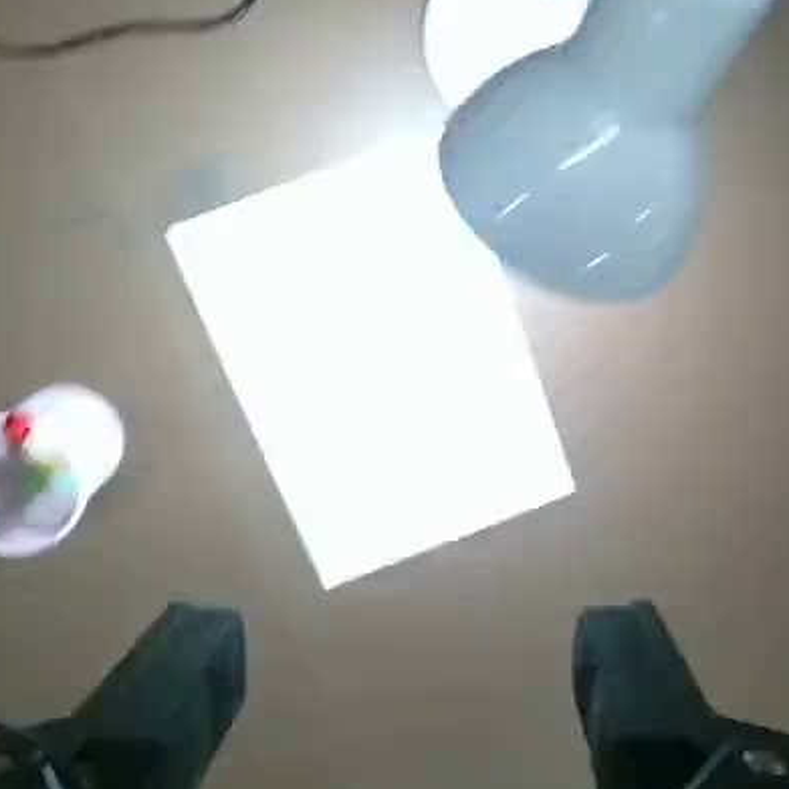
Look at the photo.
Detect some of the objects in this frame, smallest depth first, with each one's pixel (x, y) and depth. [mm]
- small colorful object: [43, 475]; 501 mm
- white paper sheet: [376, 354]; 588 mm

